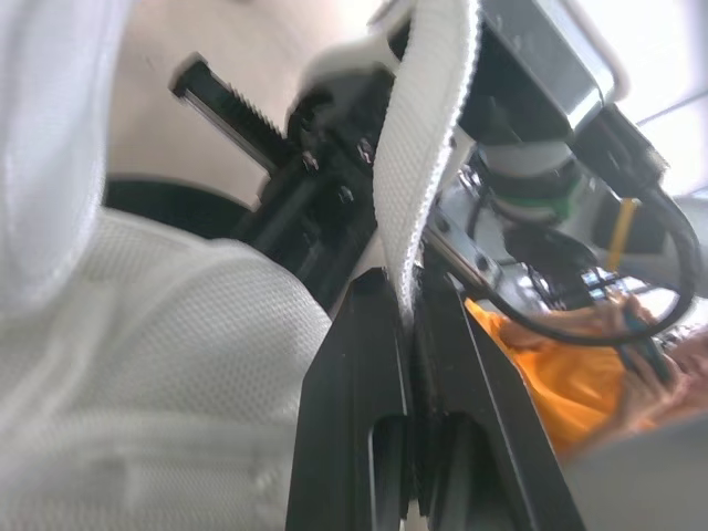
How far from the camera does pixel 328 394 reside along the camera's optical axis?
6.1 centimetres

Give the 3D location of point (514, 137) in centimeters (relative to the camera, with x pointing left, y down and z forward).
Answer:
(-3.5, -2.8, 9.7)

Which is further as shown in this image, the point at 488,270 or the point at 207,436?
the point at 488,270

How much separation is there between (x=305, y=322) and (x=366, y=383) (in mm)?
35

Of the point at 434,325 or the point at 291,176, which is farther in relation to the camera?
the point at 291,176

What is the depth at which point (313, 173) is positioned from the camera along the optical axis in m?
0.125

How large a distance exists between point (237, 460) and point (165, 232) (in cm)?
4.7

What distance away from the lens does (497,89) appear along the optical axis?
8.7cm

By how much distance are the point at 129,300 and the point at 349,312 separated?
41 millimetres

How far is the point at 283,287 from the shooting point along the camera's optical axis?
0.093 metres

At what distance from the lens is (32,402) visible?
70 millimetres

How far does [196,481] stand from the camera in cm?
7.8

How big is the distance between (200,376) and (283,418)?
0.018m

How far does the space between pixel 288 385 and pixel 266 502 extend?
0.071 ft

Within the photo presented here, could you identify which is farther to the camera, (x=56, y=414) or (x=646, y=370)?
(x=646, y=370)

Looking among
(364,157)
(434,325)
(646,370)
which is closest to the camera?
(434,325)

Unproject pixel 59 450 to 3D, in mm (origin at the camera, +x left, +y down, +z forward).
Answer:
(48, 31, 70)

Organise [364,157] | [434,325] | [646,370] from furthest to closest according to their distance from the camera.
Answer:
1. [646,370]
2. [364,157]
3. [434,325]

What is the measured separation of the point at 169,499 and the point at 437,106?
0.081 metres

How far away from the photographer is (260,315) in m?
0.087

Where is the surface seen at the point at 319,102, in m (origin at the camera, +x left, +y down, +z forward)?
(0.011, -0.048, 0.130)

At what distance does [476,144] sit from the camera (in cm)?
11.9

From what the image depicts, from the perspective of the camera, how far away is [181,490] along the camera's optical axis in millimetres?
77
